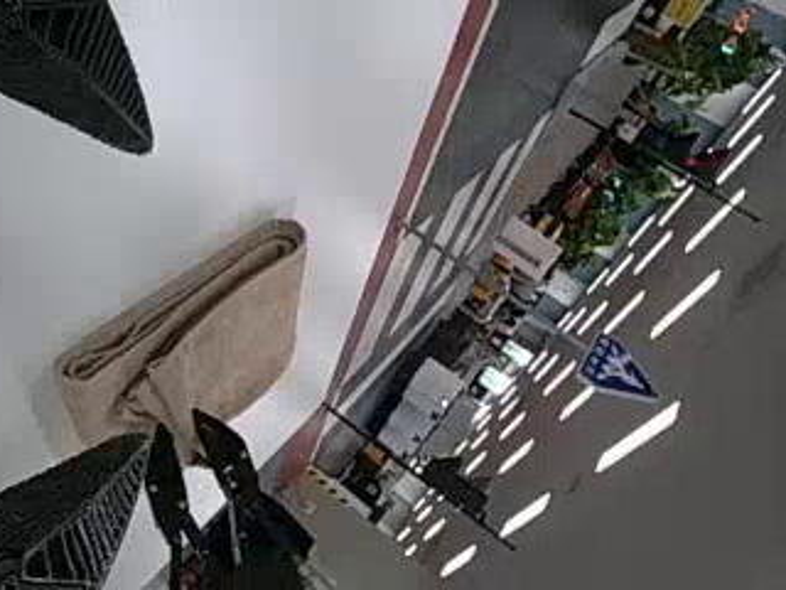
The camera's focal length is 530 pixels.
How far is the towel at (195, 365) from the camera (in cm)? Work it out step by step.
Real size ≈ 20.6 cm
Endpoints: (83, 438), (298, 300)
Size in the image = √((298 - 83)² + (438 - 300)²) = 255 px
Distance = focal length · real size / size in the image = 530 · 20.6 / 255 = 42.8 cm
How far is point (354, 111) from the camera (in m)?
0.451
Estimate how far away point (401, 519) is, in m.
9.166
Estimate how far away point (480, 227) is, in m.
6.587
